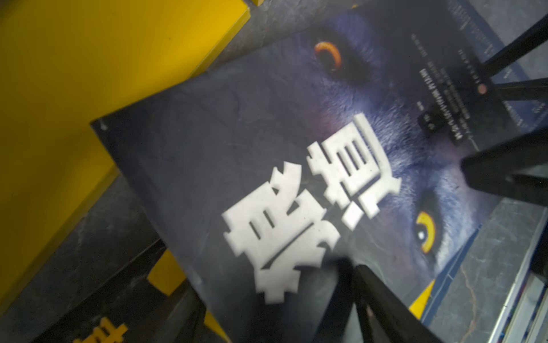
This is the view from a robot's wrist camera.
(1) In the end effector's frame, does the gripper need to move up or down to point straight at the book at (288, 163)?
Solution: Up.
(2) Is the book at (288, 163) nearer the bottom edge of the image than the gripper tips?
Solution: No.
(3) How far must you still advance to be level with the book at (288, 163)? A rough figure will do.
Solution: 2 cm.
